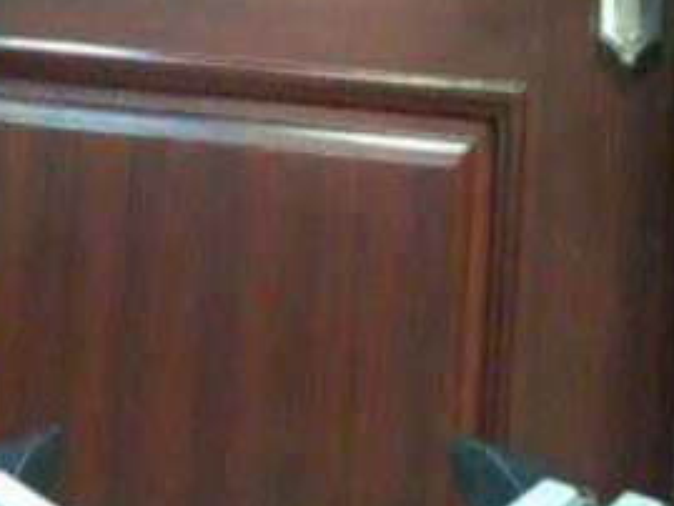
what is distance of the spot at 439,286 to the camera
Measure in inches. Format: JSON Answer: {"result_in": 23.6}
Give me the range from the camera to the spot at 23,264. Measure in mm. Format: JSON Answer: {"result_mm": 574}
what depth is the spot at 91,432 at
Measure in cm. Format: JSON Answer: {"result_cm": 58.1}
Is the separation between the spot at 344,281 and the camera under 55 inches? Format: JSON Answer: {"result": true}
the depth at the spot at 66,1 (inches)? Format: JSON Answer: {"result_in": 22.6}
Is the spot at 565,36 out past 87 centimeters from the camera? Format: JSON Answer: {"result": false}
